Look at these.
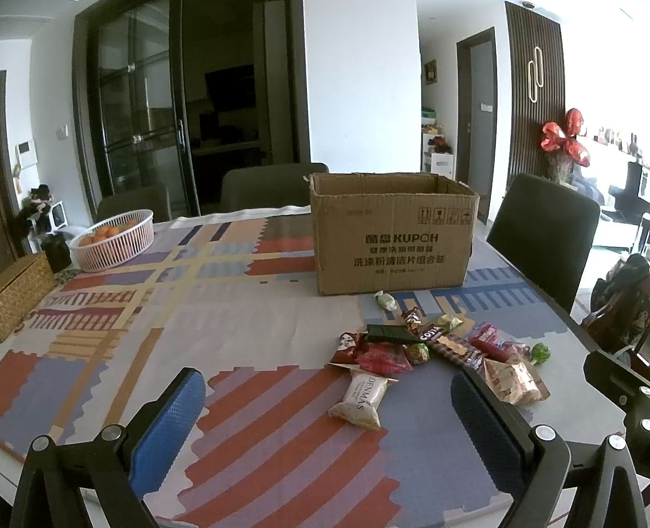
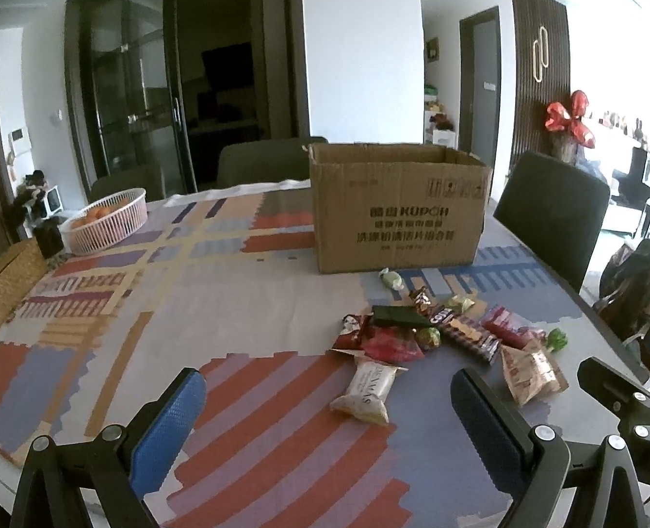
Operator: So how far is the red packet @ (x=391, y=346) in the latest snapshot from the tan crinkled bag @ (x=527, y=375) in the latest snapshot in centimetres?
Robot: 12.8 centimetres
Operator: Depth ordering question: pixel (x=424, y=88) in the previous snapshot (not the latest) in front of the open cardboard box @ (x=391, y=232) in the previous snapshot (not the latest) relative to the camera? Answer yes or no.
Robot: No
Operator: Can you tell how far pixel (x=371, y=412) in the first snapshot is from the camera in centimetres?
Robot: 23.3 centimetres
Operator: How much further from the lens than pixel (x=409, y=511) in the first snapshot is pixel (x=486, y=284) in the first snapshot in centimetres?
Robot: 28.5 centimetres
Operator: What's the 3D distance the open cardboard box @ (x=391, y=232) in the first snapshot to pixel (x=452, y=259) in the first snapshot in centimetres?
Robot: 10.7 centimetres
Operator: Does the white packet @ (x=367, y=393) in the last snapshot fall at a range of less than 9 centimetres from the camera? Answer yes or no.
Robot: No
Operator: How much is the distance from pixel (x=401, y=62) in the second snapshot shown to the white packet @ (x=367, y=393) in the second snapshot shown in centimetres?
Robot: 157.8 centimetres
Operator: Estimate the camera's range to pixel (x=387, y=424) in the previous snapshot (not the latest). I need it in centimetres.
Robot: 24.1 centimetres
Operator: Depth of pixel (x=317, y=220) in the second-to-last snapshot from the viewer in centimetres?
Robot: 38.0 centimetres
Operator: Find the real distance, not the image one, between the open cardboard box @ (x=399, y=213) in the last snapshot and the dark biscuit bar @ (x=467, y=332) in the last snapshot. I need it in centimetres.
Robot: 16.4 centimetres
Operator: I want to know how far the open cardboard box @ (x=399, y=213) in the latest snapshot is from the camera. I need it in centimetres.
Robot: 35.8 centimetres
